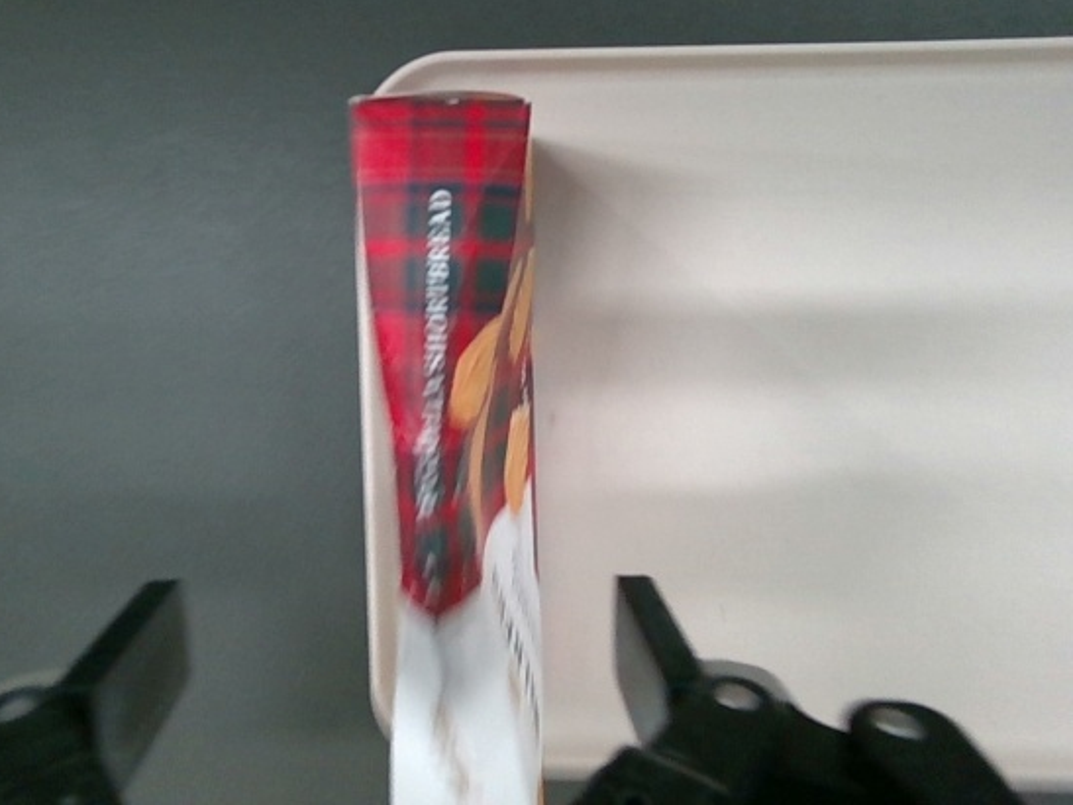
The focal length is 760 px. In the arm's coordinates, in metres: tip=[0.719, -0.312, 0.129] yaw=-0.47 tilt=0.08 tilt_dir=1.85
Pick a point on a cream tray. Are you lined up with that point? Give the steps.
Cream tray: pixel (799, 352)
Going straight down, the gripper lands at: (401, 560)
Offset right in the picture ≈ 0.133 m
Offset up in the picture ≈ 0.035 m
Picture right, in the arm's axes = (cos(yaw), sin(yaw)) = (cos(-0.47), sin(-0.47)) = (0.892, -0.453)
Picture up, in the arm's axes = (-sin(yaw), cos(yaw)) = (0.453, 0.892)
Move = offset right × picture right + offset up × picture up = 0.133 × (0.892, -0.453) + 0.035 × (0.453, 0.892) = (0.134, -0.029) m
Target = tip + move = (0.719, -0.312) + (0.134, -0.029) = (0.853, -0.341) m
Length of the move = √(0.134² + (-0.029)²) = 0.137 m
Lined up (within 0.02 m)? 0.137 ≥ 0.02, so no
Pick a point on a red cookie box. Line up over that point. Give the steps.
Red cookie box: pixel (448, 315)
Going straight down, the gripper lands at: (401, 560)
Offset right in the picture ≈ 0.012 m
Offset up in the picture ≈ 0.058 m
Picture right, in the arm's axes = (cos(yaw), sin(yaw)) = (cos(-0.47), sin(-0.47)) = (0.892, -0.453)
Picture up, in the arm's axes = (-sin(yaw), cos(yaw)) = (0.453, 0.892)
Move = offset right × picture right + offset up × picture up = 0.012 × (0.892, -0.453) + 0.058 × (0.453, 0.892) = (0.037, 0.046) m
Target = tip + move = (0.719, -0.312) + (0.037, 0.046) = (0.756, -0.266) m
Length of the move = √(0.037² + 0.046²) = 0.059 m
Lined up to begin with (within 0.02 m)? 0.059 ≥ 0.02, so no
